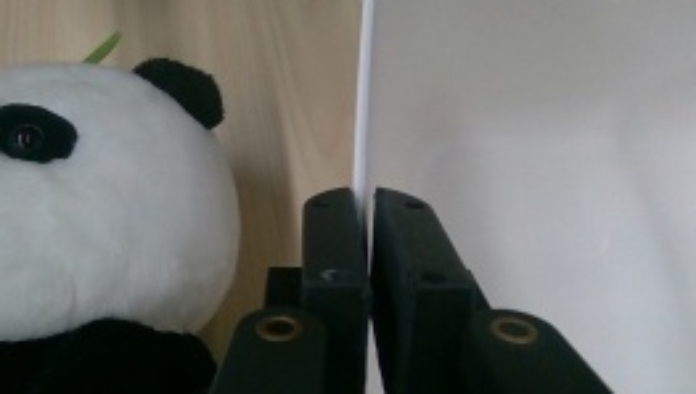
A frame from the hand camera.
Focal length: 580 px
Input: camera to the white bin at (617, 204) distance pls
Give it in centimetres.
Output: 24.8
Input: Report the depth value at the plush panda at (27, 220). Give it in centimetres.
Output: 14.8
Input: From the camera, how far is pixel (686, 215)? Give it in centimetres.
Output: 24.5
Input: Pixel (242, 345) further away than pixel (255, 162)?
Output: No.
